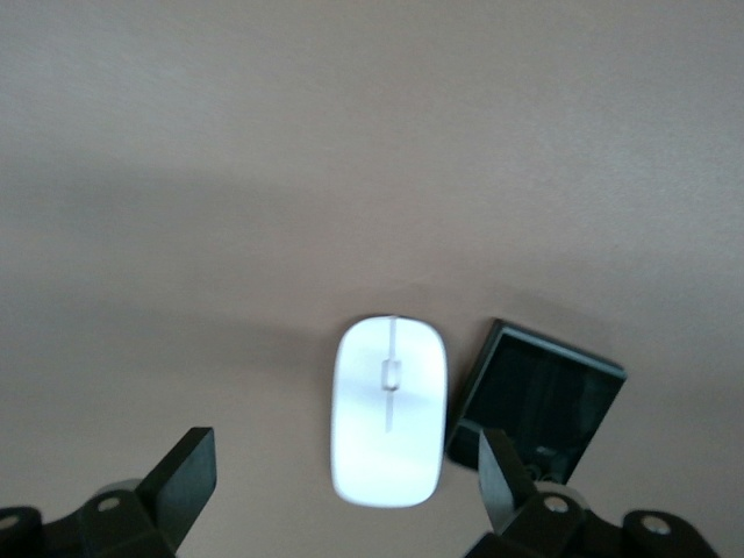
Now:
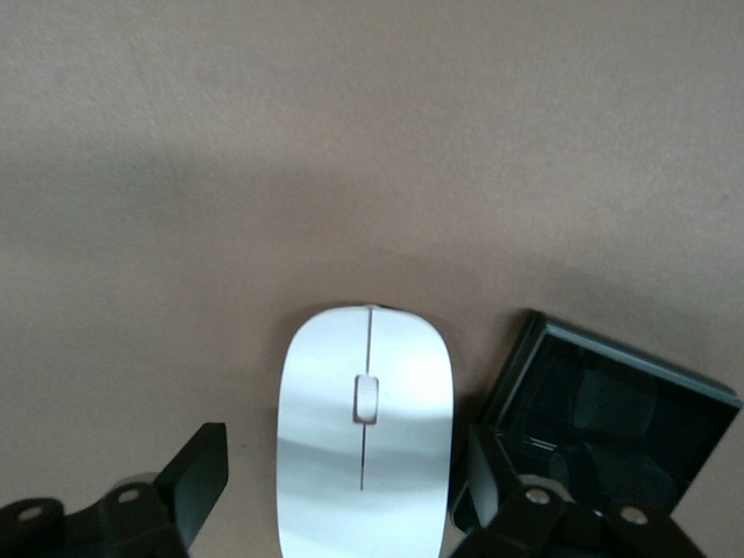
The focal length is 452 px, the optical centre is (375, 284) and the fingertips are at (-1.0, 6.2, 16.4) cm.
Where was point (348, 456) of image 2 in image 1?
[378, 411]
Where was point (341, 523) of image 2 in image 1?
[373, 456]
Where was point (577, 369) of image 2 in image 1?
[523, 356]
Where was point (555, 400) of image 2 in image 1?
[509, 376]
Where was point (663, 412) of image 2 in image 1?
[578, 383]
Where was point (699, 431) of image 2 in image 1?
[600, 395]
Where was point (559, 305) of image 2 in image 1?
[513, 314]
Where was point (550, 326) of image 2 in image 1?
[506, 328]
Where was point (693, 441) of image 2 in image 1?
[597, 402]
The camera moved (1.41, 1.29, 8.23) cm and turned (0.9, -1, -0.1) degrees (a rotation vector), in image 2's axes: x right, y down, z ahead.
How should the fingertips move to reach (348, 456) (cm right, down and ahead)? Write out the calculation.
Match in image 1: (378, 411)
Lens distortion: small
Corrected for the turn = (378, 411) rotated by (-0.9, 1, 0.1) degrees = (386, 419)
Disparity in x = 386 − 348 = 38 px
Pixels from centre = 386 − 375 = 11 px
Depth = (focal length × move right − pixels from centre × move ahead) ÷ disparity = (452 × 1.41 − 11 × 8.23) ÷ 38 = (637.32 − 90.53) ÷ 38 = 546.79 ÷ 38 = 14.4 cm
Right of the camera = (x − centre x) × depth ÷ focal length = (348 − 375) × 14.4 ÷ 452 = -0.9 cm
Down from the camera = (y − centre y) × depth ÷ focal length = (456 − 284) × 14.4 ÷ 452 = 5.5 cm
Offset = (right, down, depth) − fingertips = (-0.9, 5.5, 14.4) − (-1.0, 6.2, 16.4) = (0.1, -0.7, -2.0) cm
Between the fingers? yes
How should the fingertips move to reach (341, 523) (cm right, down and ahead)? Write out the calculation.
Match in image 1: (373, 456)
Lens distortion: small
Corrected for the turn = (373, 456) rotated by (-0.9, 1, 0.1) degrees = (381, 464)
Disparity in y = 464 − 523 = -59 px
Pixels from centre = 464 − 284 = 180 px
Depth = (focal length × move down − pixels from centre × move ahead) ÷ disparity = (452 × 1.29 − 180 × 8.23) ÷ (-59) = (583.08 − 1481.4) ÷ (-59) = -898.32 ÷ (-59) = 15.2 cm
Right of the camera = (x − centre x) × depth ÷ focal length = (341 − 375) × 15.2 ÷ 452 = -1.1 cm
Down from the camera = (y − centre y) × depth ÷ focal length = (523 − 284) × 15.2 ÷ 452 = 8.0 cm
Offset = (right, down, depth) − fingertips = (-1.1, 8.0, 15.2) − (-1.0, 6.2, 16.4) = (-0.1, 1.8, -1.2) cm
Between the fingers? maybe
